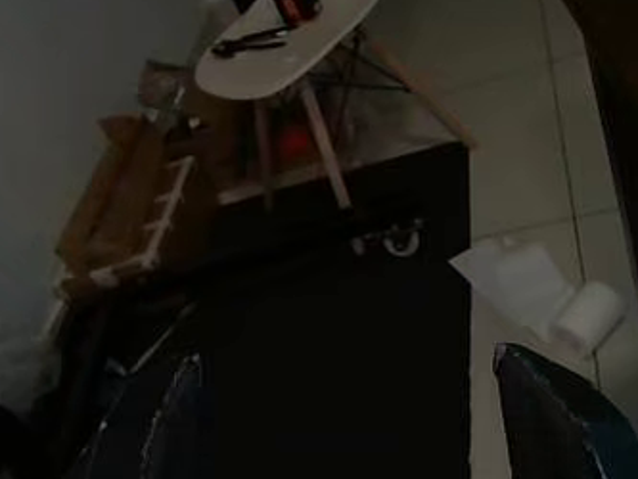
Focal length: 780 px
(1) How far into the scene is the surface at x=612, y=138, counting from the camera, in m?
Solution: 0.695 m
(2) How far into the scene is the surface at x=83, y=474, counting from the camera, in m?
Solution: 0.080 m
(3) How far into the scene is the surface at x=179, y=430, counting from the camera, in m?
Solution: 0.091 m
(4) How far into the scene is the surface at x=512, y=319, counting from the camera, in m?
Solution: 1.244 m
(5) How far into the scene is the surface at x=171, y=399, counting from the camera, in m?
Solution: 0.093 m
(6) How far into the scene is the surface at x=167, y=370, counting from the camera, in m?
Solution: 0.103 m
